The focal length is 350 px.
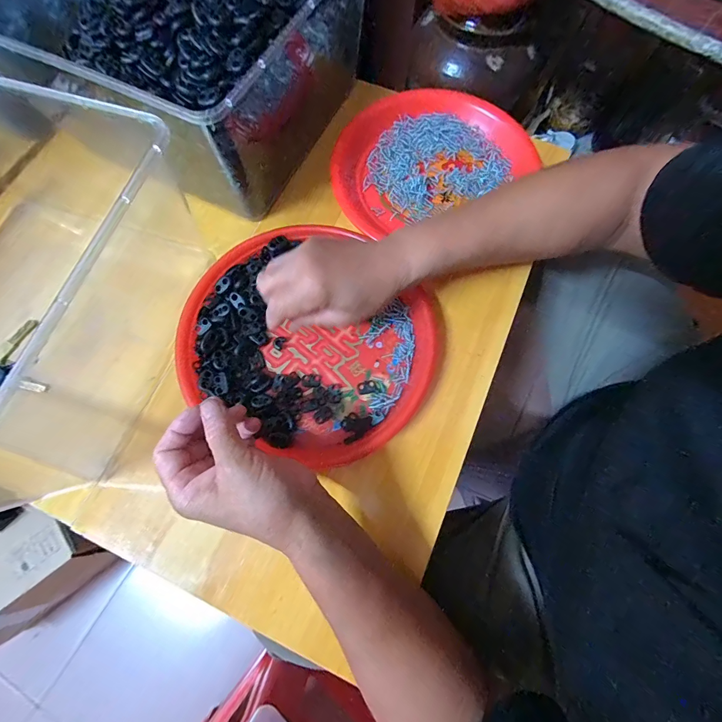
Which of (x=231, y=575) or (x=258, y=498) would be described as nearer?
(x=258, y=498)

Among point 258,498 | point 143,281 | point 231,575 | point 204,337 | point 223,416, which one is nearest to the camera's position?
point 258,498

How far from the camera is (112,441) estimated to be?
0.32 metres

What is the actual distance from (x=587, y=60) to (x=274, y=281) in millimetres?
964

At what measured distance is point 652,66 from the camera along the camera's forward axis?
28.43 inches

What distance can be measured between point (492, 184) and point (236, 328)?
0.33 metres

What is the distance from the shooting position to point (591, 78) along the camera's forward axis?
0.80 metres

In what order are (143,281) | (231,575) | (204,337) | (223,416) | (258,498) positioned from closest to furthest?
(258,498) < (223,416) < (231,575) < (204,337) < (143,281)

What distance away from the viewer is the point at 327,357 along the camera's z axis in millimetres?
343

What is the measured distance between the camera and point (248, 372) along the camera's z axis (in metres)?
0.34

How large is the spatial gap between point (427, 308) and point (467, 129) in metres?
0.25

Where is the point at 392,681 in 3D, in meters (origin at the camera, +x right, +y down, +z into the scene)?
(0.021, 0.210, 0.226)

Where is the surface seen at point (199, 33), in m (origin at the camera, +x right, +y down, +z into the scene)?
(-0.140, -0.284, 0.299)

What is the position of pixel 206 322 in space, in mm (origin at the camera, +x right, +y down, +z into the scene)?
(-148, -37, 332)

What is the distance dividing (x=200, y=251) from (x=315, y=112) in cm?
19.2

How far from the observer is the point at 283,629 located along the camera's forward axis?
281 millimetres

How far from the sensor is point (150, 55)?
0.31 metres

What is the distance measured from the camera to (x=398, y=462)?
1.066 ft

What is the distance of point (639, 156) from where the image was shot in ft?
0.87

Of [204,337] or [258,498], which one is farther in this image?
[204,337]

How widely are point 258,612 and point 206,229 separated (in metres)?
0.38

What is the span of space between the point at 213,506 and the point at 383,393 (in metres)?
0.17
